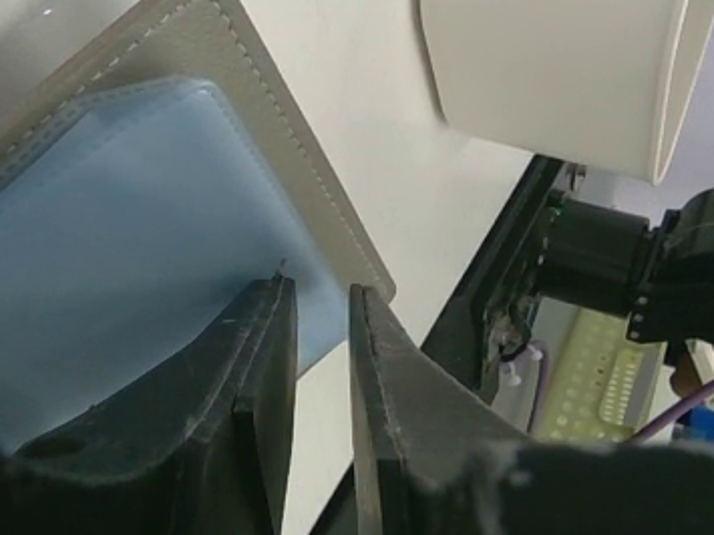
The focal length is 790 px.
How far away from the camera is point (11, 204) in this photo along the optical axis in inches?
4.02

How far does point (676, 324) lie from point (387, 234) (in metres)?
0.224

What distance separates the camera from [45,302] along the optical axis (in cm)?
11.3

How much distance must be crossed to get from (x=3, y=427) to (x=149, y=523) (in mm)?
79

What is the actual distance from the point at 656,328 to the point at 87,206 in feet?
1.270

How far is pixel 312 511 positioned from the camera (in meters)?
0.289

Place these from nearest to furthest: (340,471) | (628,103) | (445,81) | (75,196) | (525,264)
(75,196)
(628,103)
(445,81)
(340,471)
(525,264)

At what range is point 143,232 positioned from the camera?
11.7cm

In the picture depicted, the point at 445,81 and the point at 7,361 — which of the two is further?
the point at 445,81

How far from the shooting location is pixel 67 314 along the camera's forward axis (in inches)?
4.59

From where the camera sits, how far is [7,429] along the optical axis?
0.121 meters

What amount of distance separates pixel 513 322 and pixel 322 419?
0.697 feet

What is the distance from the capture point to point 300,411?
25.5cm

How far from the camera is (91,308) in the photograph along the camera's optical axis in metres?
0.119

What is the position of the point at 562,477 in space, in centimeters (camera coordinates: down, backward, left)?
(0.9, -3.3, -0.8)

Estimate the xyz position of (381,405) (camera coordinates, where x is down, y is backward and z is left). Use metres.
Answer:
(0.015, -0.088, -0.003)

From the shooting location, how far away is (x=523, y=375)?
0.572 m

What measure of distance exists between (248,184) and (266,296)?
0.020m

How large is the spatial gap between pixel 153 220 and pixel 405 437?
2.30 inches

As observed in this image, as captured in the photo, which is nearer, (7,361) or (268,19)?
(7,361)

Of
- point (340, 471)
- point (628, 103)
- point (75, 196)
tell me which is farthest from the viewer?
point (340, 471)

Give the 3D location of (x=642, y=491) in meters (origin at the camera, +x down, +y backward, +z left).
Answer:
(0.009, -0.033, -0.012)

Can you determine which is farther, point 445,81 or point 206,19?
point 445,81
